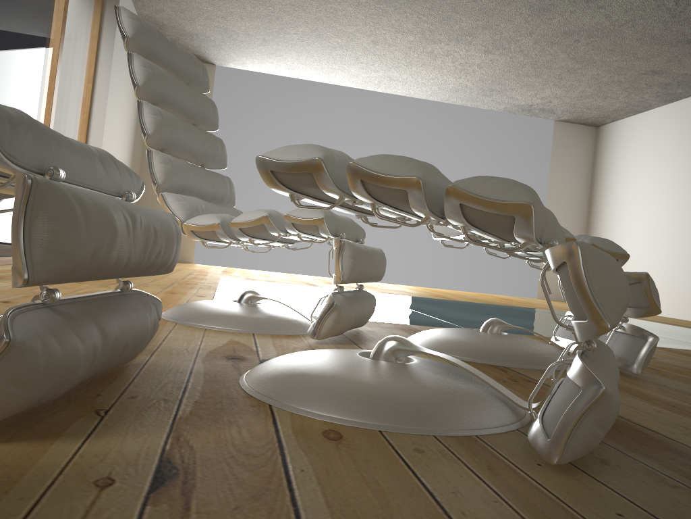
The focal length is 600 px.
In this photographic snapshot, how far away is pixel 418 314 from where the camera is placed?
3.14m

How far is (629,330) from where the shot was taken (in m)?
1.74

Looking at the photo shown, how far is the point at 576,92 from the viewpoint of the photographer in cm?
689

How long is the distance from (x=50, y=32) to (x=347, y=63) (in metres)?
3.50

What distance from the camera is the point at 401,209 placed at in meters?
1.09

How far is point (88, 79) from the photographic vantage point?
500 centimetres

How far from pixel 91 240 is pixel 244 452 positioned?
316mm

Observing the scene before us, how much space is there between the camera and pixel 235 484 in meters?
0.62

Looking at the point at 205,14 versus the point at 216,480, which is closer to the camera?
the point at 216,480

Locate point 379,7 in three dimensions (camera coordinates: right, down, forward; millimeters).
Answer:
(295, -2026, 5176)

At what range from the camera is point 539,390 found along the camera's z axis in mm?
1336

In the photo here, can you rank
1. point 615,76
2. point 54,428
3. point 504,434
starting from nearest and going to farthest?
point 54,428, point 504,434, point 615,76

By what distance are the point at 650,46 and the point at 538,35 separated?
1011 mm

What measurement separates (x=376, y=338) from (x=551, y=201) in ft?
22.4

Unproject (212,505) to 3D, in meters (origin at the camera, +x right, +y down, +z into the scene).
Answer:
(-0.13, 0.25, 0.57)

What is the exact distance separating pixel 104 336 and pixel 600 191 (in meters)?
8.18

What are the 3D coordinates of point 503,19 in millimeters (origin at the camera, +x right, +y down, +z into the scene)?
(1357, -1912, 5152)

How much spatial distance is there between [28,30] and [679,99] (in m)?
6.52

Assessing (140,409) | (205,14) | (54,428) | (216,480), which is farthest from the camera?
(205,14)

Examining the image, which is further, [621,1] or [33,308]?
[621,1]

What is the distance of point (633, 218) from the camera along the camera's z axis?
289 inches

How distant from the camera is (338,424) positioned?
89 centimetres

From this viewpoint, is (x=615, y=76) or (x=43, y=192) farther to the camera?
(x=615, y=76)
